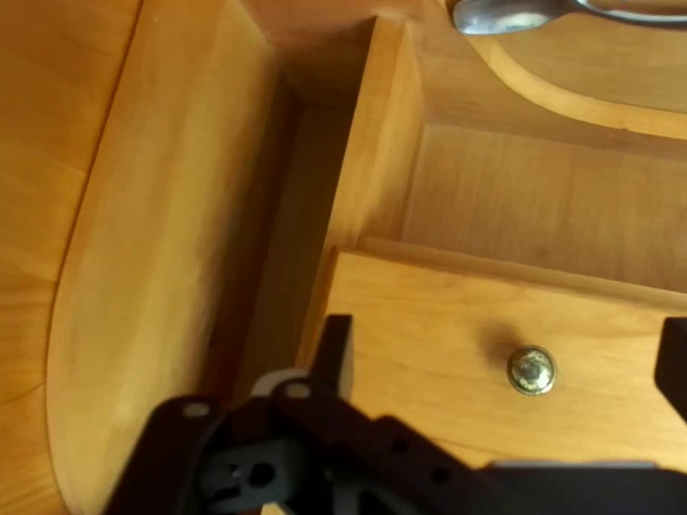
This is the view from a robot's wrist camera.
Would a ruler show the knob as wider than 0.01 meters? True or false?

true

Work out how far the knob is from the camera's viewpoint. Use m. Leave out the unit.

0.239

